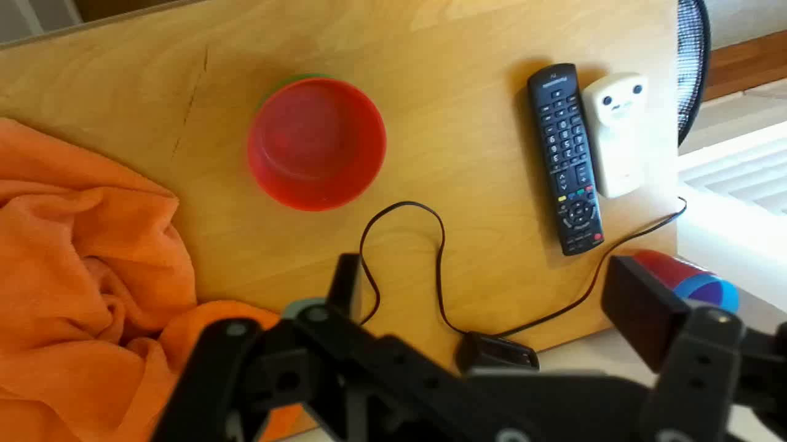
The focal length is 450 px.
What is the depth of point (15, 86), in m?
0.38
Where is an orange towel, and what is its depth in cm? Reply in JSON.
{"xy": [96, 272], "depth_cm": 40.0}
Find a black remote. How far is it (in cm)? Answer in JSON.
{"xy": [553, 86], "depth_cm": 45.1}
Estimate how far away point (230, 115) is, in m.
0.42
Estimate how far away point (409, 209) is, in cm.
49.2
